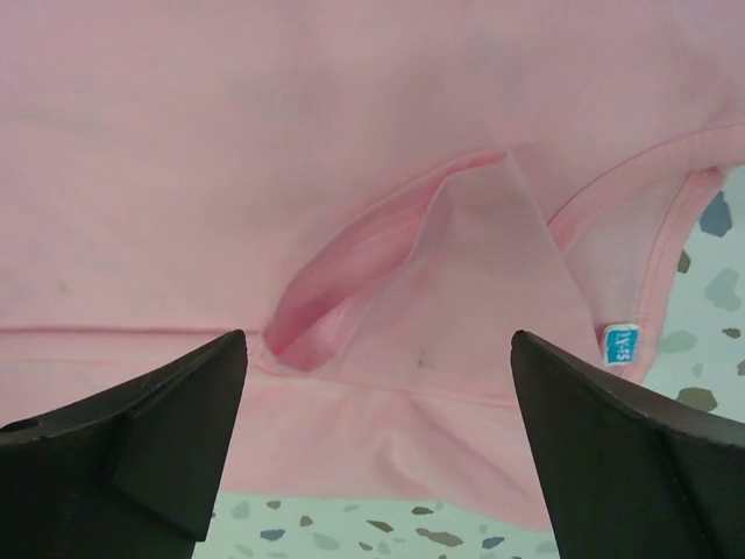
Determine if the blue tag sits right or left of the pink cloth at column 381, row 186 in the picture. right
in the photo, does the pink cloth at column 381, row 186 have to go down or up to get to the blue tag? down
